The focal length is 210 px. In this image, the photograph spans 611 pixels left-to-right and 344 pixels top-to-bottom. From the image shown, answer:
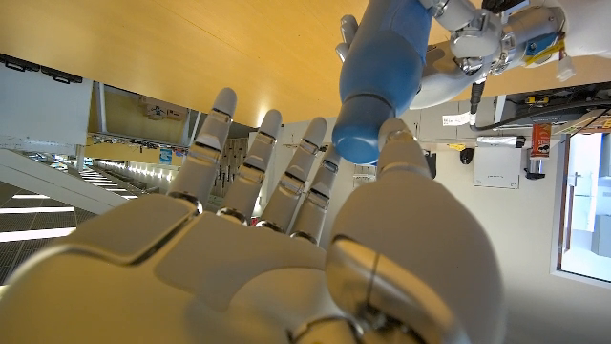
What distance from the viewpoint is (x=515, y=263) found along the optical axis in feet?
12.30

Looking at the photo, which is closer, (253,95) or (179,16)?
(179,16)

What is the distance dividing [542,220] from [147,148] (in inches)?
300.96

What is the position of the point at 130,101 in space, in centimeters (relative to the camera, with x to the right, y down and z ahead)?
(-359.8, -146.3, 445.2)

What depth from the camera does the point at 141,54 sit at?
0.83m

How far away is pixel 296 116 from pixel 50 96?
15.692 ft

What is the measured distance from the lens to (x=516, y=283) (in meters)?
3.74

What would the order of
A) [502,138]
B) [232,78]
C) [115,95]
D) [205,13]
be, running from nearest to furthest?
[205,13]
[232,78]
[502,138]
[115,95]

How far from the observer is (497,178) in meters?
3.71

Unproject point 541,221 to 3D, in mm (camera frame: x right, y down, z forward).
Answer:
(4078, 691, 3590)

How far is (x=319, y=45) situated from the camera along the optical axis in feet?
2.21

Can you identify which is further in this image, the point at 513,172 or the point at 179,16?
the point at 513,172

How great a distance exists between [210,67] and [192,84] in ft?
0.93

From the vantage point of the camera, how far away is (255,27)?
23.86 inches

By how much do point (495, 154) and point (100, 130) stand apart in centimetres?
735.0

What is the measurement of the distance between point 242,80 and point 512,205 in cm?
498.9

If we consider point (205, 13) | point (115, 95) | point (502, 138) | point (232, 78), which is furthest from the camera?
point (115, 95)

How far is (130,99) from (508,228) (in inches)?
303.62

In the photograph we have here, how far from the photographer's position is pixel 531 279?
3.64 metres

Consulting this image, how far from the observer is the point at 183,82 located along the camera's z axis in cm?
107.8

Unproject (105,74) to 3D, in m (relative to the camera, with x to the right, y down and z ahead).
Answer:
(-0.983, -0.478, 1.062)

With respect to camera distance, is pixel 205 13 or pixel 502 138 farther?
pixel 502 138

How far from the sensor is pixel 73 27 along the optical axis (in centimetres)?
68.9
